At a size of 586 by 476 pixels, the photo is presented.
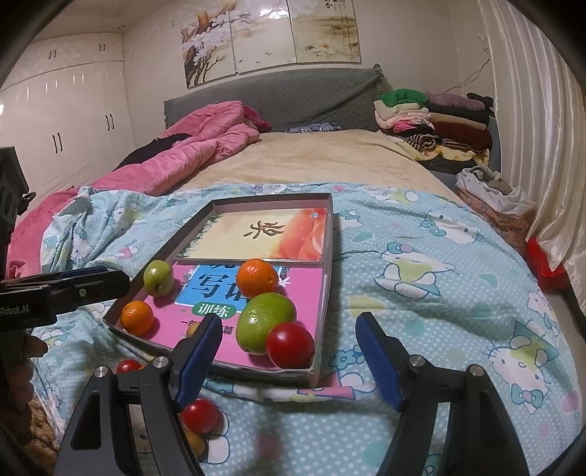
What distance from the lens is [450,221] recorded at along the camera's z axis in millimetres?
281

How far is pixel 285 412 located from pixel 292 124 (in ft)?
6.551

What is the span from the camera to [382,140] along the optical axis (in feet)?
3.191

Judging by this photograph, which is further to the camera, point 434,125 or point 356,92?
point 356,92

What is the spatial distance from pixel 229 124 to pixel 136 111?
1.719 metres

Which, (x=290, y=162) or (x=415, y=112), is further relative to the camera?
(x=415, y=112)

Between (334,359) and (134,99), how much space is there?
3181 millimetres

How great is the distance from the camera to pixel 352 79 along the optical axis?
1.405 metres

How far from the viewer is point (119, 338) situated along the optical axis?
16.8 centimetres

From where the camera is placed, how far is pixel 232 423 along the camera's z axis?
0.426 ft

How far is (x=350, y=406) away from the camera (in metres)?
0.125

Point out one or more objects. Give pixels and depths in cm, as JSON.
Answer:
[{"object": "quilt", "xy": [440, 293], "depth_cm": 16.9}, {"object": "green fruit", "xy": [264, 320], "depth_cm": 15.5}, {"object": "loose tomato", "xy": [200, 416], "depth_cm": 12.0}]

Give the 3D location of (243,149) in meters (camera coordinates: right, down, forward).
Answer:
(-0.260, -0.591, 1.125)

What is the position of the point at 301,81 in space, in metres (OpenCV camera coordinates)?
(0.090, -1.498, 1.499)

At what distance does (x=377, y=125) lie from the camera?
61.94 inches

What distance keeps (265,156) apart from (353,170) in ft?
1.381

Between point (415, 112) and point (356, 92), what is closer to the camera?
point (415, 112)

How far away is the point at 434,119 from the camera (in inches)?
42.24
